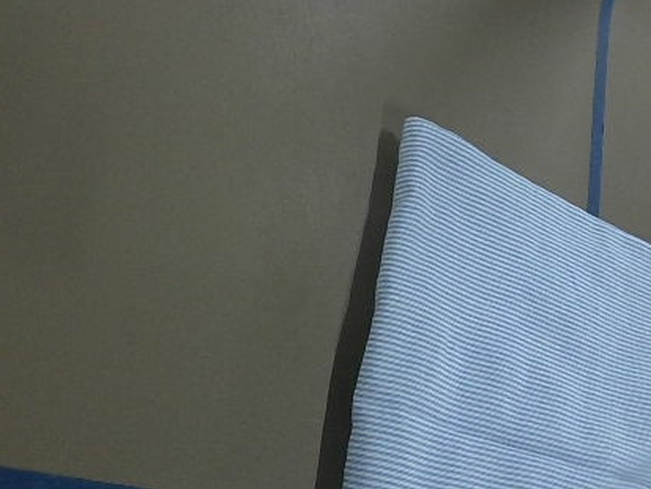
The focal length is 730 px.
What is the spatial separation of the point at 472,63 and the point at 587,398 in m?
0.184

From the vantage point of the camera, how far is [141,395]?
26.9 cm

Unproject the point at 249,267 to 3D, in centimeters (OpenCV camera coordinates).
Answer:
(-3.1, 0.9, 30.0)

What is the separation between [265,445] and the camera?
0.290m

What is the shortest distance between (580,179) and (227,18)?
22.1cm

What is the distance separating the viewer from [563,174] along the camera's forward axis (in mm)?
408

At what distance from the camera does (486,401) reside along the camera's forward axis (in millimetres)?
340

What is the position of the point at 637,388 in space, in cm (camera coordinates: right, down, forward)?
(16.9, 7.8, 39.8)

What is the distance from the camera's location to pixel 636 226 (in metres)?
0.432

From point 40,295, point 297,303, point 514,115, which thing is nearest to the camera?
point 40,295

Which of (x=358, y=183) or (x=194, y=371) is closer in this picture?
(x=194, y=371)

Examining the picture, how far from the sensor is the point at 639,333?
0.408 meters

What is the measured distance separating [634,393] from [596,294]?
2.24 inches

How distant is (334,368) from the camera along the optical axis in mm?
312

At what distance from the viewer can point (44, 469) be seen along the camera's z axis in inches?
9.79

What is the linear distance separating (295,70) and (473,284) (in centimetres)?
13.2

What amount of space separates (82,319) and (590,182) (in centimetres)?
29.1

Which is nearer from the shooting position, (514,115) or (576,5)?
(514,115)

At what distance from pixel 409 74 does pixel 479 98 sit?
4.7 cm

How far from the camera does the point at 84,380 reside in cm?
26.0

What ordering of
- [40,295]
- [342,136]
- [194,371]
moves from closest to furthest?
[40,295] → [194,371] → [342,136]

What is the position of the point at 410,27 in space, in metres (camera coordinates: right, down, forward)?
(0.043, -0.110, 0.369)

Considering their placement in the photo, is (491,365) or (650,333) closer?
(491,365)
